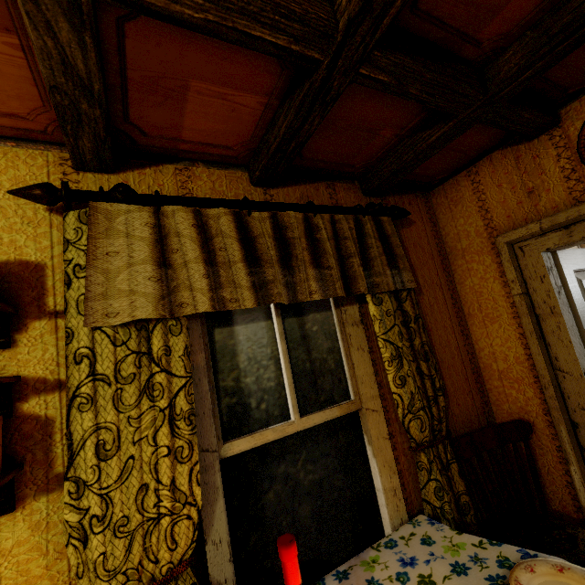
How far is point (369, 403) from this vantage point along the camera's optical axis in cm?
171

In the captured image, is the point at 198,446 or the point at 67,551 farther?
the point at 198,446

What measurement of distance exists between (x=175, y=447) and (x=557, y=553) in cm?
192

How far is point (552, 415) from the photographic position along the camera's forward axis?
72.2 inches

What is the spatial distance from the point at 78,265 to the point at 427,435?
1895 millimetres

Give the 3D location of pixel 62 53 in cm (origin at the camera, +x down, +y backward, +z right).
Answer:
(-69, -85, -67)

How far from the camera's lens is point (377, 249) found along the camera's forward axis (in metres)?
1.75

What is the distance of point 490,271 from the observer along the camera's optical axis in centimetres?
212

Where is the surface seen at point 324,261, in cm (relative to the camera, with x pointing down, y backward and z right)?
(-16, -155, 17)

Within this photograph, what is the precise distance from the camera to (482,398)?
2.18 metres

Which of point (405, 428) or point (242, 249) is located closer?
point (242, 249)

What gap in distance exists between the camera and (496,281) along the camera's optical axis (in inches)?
82.4

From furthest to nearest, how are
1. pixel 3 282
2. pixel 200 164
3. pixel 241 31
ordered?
1. pixel 200 164
2. pixel 3 282
3. pixel 241 31

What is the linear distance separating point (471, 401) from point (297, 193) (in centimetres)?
192

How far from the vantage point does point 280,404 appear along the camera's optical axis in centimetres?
155

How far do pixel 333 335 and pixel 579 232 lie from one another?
1531 millimetres

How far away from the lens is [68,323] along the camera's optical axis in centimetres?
106

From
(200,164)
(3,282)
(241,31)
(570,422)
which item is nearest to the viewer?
(241,31)

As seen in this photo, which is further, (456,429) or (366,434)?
(456,429)

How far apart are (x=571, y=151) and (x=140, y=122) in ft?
7.58

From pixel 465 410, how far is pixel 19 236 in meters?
2.71

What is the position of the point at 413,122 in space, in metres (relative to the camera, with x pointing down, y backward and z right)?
(-0.95, -1.63, 0.67)

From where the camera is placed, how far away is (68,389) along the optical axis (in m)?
1.02
